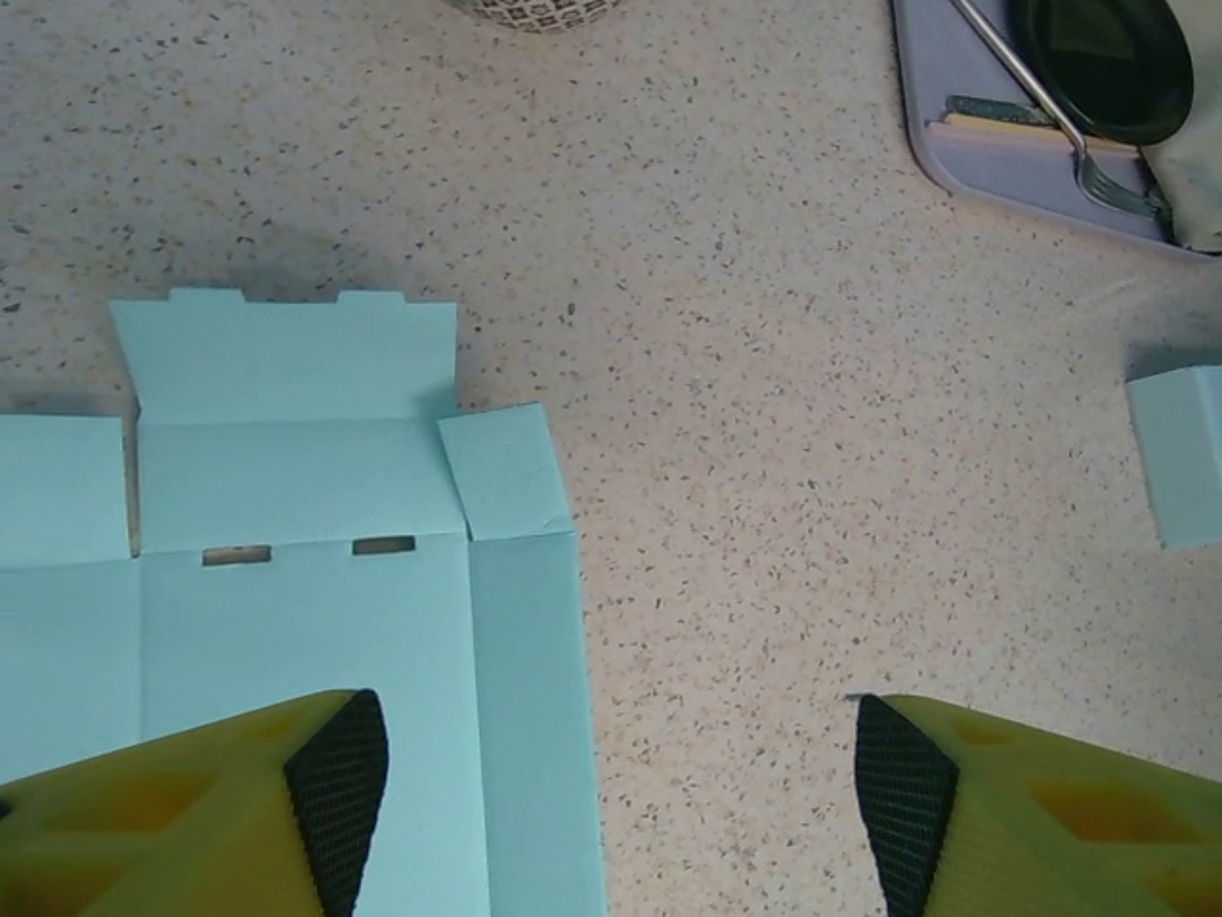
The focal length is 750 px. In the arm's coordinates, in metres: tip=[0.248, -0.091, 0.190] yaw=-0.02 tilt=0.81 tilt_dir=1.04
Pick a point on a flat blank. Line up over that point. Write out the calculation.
Flat blank: pixel (306, 633)
Spot straight below the gripper: (388, 660)
Offset right in the picture ≈ -0.025 m
Offset up in the picture ≈ 0.008 m
Picture right, in the arm's axes = (cos(yaw), sin(yaw)) = (cos(-0.02), sin(-0.02)) = (1.000, -0.020)
Picture up, in the arm's axes = (-sin(yaw), cos(yaw)) = (0.020, 1.000)
Move = offset right × picture right + offset up × picture up = -0.025 × (1.000, -0.020) + 0.008 × (0.020, 1.000) = (-0.025, 0.009) m
Target = tip + move = (0.248, -0.091) + (-0.025, 0.009) = (0.223, -0.082) m
Length of the move = √((-0.025)² + 0.009²) = 0.027 m
Lined up before the move (within 0.02 m)? 0.027 ≥ 0.02, so no
